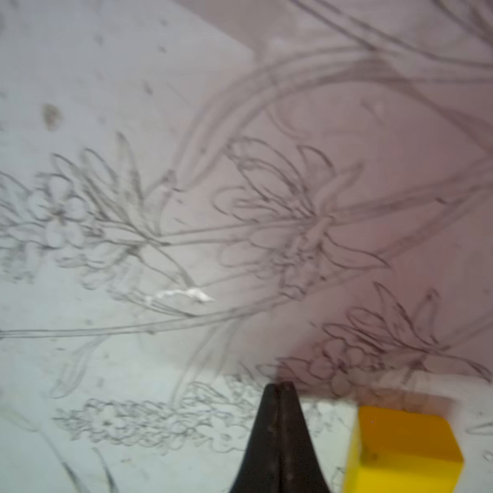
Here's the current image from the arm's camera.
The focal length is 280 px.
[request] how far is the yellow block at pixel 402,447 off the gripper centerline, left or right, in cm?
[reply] Approximately 3.9 centimetres to the right.
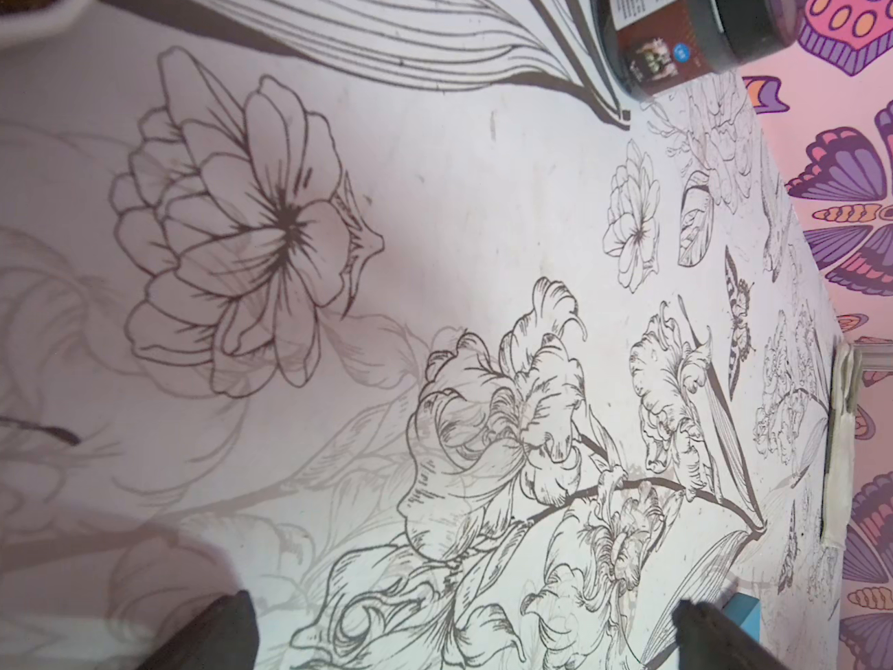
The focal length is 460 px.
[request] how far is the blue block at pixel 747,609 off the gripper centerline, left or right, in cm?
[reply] Approximately 19.3 centimetres to the right.
